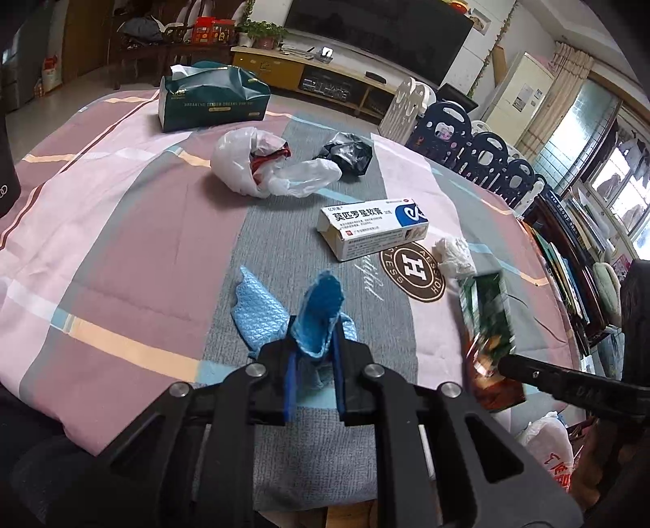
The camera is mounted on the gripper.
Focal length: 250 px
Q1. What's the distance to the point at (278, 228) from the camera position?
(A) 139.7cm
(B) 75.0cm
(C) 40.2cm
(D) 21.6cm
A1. (D) 21.6cm

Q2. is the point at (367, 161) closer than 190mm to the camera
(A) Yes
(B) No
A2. (B) No

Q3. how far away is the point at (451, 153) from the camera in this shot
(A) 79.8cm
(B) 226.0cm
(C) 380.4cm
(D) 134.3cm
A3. (D) 134.3cm

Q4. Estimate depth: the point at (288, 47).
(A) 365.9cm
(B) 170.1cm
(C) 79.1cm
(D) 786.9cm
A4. (B) 170.1cm

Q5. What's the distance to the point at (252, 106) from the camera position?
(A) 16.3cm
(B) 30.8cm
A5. (B) 30.8cm

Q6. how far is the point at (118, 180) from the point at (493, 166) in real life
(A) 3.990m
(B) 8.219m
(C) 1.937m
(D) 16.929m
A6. (C) 1.937m

